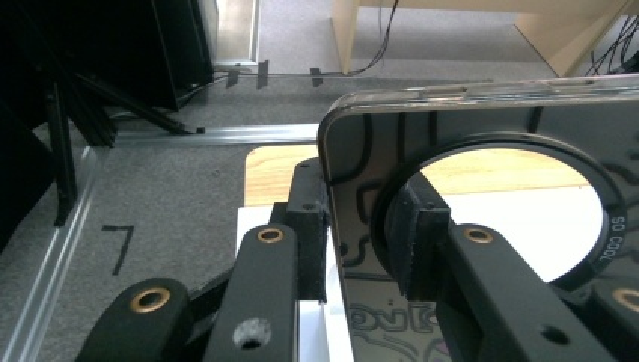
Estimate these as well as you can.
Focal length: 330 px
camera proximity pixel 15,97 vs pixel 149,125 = pixel 15,97
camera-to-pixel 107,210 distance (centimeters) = 110.3
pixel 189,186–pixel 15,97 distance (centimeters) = 54.5
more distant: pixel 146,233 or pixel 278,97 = pixel 278,97
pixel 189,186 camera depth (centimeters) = 118.3
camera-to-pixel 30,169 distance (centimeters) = 90.8
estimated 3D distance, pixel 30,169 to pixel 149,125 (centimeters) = 49.6
